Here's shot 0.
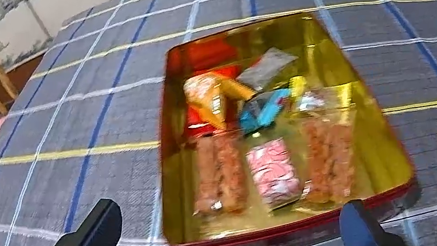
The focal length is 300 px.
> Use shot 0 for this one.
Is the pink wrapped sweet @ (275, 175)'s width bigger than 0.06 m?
no
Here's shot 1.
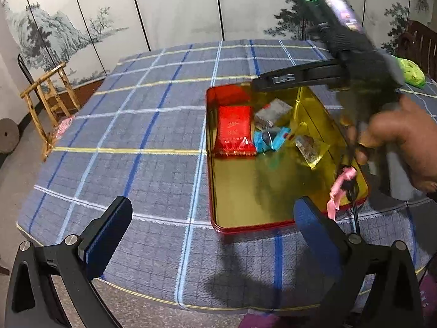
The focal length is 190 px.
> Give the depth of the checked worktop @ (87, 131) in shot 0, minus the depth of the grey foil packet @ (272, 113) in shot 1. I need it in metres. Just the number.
0.073
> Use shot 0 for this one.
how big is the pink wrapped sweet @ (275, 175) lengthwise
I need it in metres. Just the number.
0.050
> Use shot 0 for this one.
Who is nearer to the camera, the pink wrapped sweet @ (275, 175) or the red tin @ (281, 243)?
red tin
